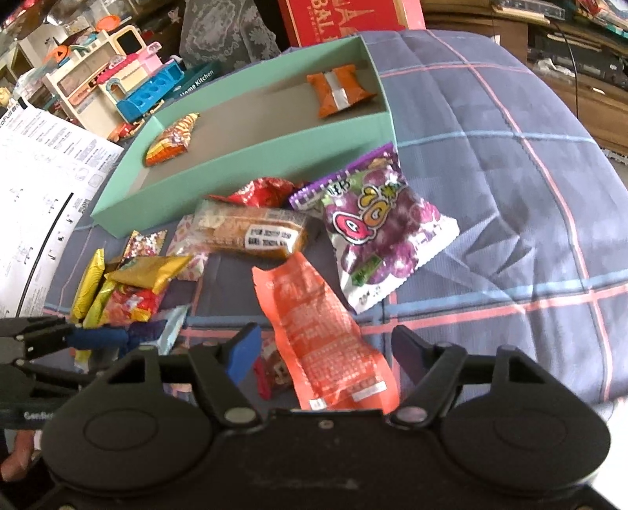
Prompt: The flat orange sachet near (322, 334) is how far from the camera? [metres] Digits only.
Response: 0.169

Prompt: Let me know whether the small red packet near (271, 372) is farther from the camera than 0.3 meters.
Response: no

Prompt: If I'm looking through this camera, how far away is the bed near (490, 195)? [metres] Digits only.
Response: 0.201

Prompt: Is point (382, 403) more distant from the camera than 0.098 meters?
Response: yes

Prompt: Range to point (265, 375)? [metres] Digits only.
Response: 0.179

